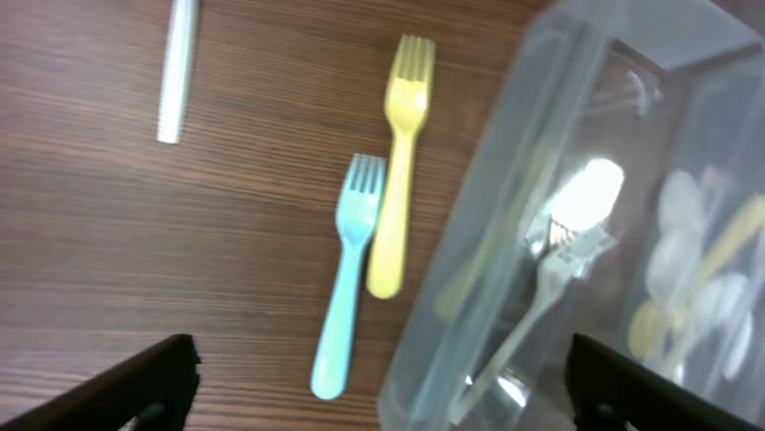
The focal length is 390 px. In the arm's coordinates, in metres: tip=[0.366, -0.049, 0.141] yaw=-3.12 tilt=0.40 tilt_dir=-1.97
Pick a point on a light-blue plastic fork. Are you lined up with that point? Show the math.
Light-blue plastic fork: at (354, 217)
Where the gripper would land: (339, 246)
Offset right in the picture ~ 0.008 m
Offset up in the picture ~ 0.019 m
Picture right, in the arm's axes = (cos(yaw), sin(yaw)) = (cos(-3.12), sin(-3.12)) = (-1.000, -0.022)
Picture up, in the arm's axes = (-sin(yaw), cos(yaw)) = (0.022, -1.000)
Move = offset right * picture right + offset up * picture up = 0.008 * (-1.000, -0.022) + 0.019 * (0.022, -1.000) = (-0.008, -0.019) m
New position = tip + move = (0.366, -0.049) + (-0.008, -0.019) = (0.358, -0.068) m
Distance to move = sqrt((-0.008)**2 + (-0.019)**2) = 0.021 m
Lined up (within 0.02 m)? 0.021 >= 0.02, so no
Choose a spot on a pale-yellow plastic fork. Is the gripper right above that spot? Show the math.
Pale-yellow plastic fork: at (410, 82)
Where the gripper would land: (339, 246)
Offset right in the picture ~ 0.042 m
Offset up in the picture ~ 0.102 m
Picture right, in the arm's axes = (cos(yaw), sin(yaw)) = (cos(-3.12), sin(-3.12)) = (-1.000, -0.022)
Picture up, in the arm's axes = (-sin(yaw), cos(yaw)) = (0.022, -1.000)
Move = offset right * picture right + offset up * picture up = 0.042 * (-1.000, -0.022) + 0.102 * (0.022, -1.000) = (-0.040, -0.103) m
New position = tip + move = (0.366, -0.049) + (-0.040, -0.103) = (0.326, -0.152) m
Distance to move = sqrt((-0.040)**2 + (-0.103)**2) = 0.110 m
Lined up (within 0.02 m)? 0.110 >= 0.02, so no
